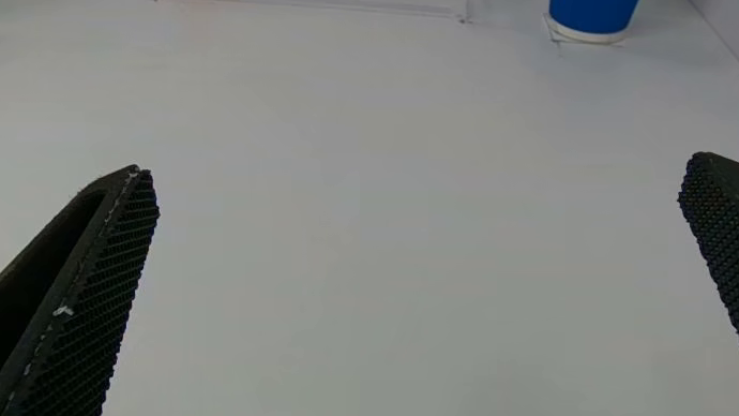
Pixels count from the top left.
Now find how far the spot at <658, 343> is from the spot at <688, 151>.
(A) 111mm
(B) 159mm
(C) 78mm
(B)

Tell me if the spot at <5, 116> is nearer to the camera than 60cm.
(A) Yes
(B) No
(A)

